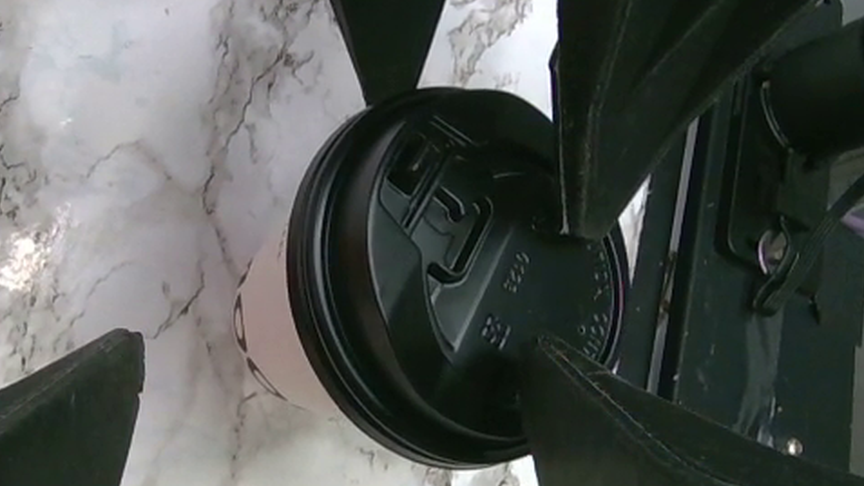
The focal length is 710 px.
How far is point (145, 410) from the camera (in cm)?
23.8
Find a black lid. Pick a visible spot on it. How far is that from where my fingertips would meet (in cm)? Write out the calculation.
Where the fingertips would meet: at (327, 350), depth ≈ 14.9 cm
Black lid: at (432, 256), depth ≈ 15.0 cm
Ahead = object depth - fingertip depth = 15.0 - 14.9 = 0.1 cm
Right of the fingertips ≈ 2.2 cm
Down from the fingertips ≈ -2.0 cm
Total distance = √(ahead² + right² + down²) = √(0.1² + 2.2² + (-2.0)²) = 3.0 cm
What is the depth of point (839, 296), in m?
0.390
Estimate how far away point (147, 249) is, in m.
0.249
